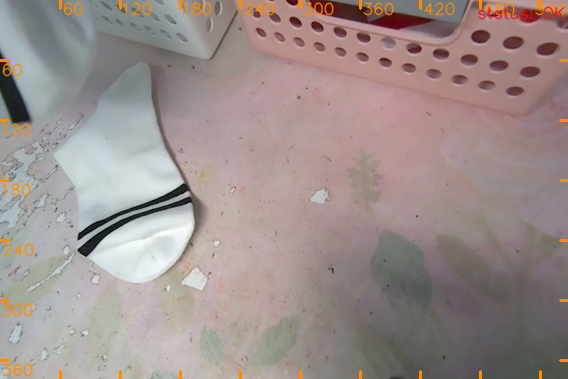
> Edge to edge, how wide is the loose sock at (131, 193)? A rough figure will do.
81 mm.
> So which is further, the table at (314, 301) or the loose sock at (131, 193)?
The loose sock.
